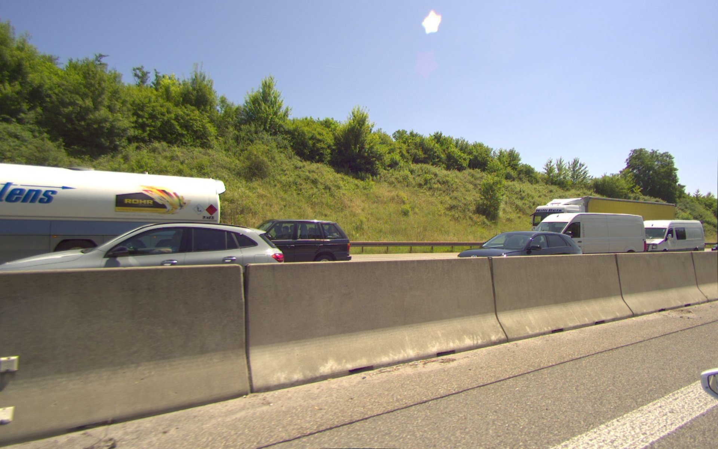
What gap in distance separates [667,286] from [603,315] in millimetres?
2998

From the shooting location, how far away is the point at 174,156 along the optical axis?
1131 inches

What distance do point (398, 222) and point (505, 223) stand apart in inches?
598

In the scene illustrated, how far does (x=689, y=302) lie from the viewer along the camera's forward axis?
26.2 feet

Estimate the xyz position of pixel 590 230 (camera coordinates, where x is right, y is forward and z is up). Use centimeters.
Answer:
(1092, 1758, -14)

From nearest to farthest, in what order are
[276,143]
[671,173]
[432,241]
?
[432,241] → [276,143] → [671,173]

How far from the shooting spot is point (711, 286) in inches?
363

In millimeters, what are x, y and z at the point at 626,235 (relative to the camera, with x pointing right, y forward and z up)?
(13163, 18271, -372)

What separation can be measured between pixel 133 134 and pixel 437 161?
34034 millimetres

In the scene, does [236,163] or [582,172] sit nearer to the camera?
[236,163]

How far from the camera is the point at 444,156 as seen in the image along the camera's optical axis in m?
50.0

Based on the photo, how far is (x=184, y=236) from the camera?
21.1ft

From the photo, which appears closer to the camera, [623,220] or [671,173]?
[623,220]

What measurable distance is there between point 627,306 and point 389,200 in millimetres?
29788

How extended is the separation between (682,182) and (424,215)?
240 ft

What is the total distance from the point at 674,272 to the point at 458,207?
30248 millimetres

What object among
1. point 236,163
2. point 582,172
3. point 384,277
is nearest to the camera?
point 384,277

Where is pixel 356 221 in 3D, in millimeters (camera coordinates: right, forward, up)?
(-390, 29650, 436)

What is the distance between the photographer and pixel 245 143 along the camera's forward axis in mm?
34150

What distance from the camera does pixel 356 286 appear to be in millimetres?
4199

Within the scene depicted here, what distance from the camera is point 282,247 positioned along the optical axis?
6939 mm

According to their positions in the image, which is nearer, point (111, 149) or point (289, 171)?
point (111, 149)

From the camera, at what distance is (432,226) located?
3294 cm
